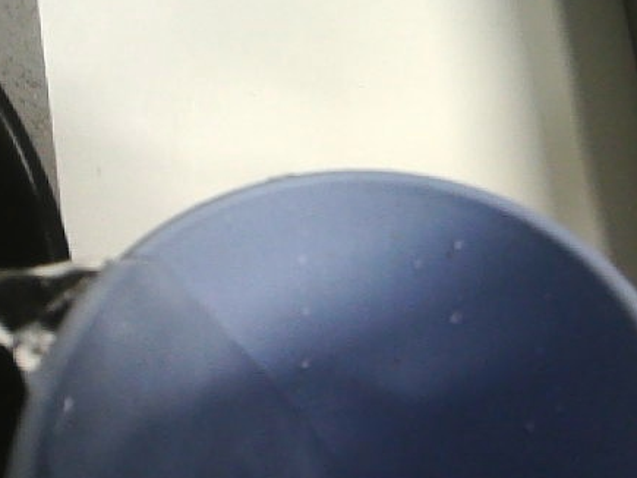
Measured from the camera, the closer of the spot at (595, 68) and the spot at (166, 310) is the spot at (166, 310).
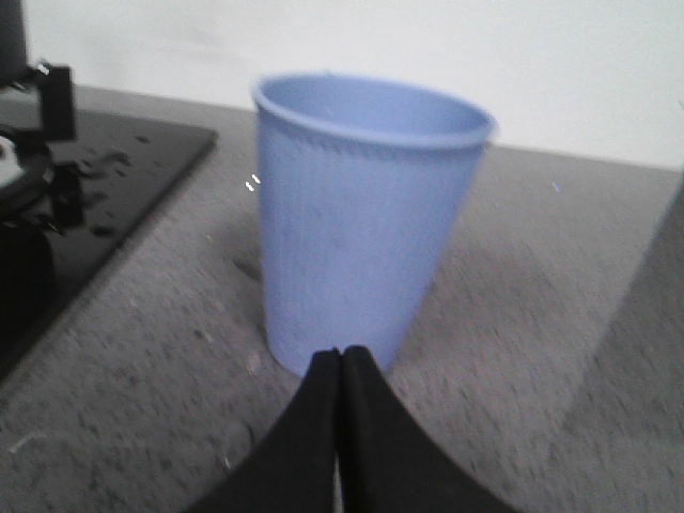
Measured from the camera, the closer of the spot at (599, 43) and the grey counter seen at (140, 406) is the grey counter seen at (140, 406).
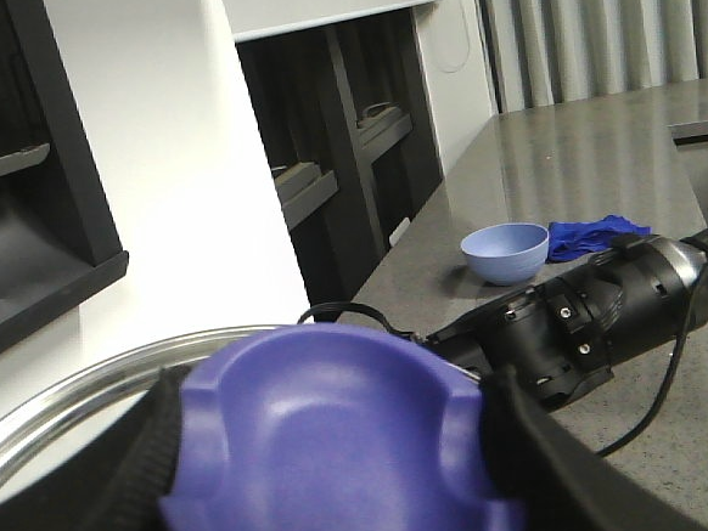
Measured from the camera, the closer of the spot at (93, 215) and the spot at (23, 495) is the spot at (23, 495).
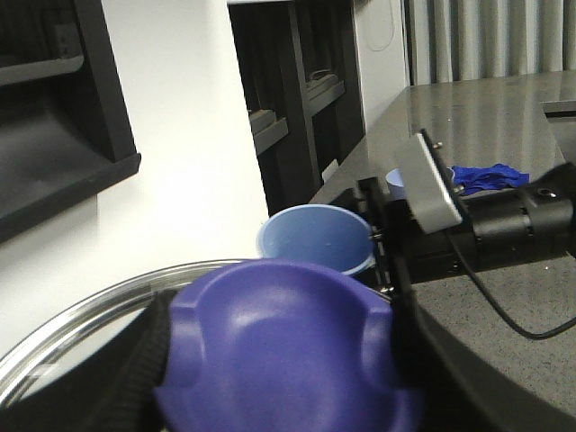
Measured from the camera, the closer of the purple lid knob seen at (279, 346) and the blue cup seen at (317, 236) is the purple lid knob.
